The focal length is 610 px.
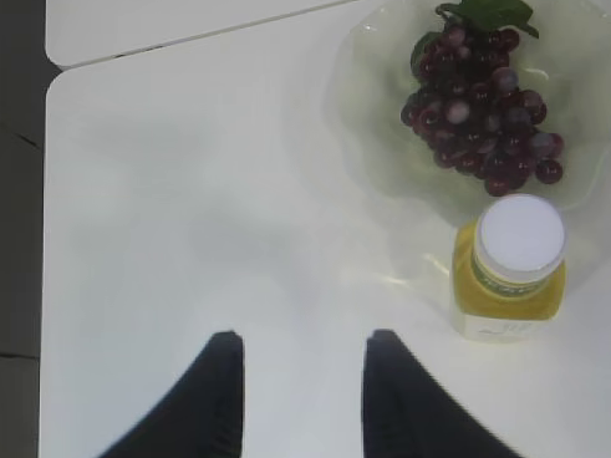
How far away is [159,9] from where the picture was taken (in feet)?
2.079

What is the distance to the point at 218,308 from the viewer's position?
52.8 centimetres

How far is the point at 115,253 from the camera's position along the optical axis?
0.565 m

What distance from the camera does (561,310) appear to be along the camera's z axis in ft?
1.542

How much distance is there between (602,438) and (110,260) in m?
0.424

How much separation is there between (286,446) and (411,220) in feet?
0.676

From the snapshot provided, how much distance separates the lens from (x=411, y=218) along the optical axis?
513mm

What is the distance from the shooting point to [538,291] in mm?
334

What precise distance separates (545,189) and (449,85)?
0.346 feet

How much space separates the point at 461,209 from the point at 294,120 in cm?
18.2

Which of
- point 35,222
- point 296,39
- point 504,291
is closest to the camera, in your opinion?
point 504,291

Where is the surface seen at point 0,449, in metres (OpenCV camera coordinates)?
(-0.488, 0.353, 0.988)

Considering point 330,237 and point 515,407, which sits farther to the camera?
point 330,237

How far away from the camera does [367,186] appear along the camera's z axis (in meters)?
0.530

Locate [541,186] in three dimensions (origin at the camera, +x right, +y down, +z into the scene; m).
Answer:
(0.177, -0.032, 0.466)

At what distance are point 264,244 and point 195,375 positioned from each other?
1.434 ft

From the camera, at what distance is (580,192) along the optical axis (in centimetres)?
44.5

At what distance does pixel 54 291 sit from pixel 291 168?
249 mm

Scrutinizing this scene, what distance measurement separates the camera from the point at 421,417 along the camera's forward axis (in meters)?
0.087

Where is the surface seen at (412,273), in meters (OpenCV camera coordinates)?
(0.087, 0.036, 0.501)

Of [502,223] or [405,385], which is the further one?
[502,223]

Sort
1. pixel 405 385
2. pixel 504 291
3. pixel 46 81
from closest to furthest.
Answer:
1. pixel 405 385
2. pixel 504 291
3. pixel 46 81

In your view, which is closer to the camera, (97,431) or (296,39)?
(97,431)
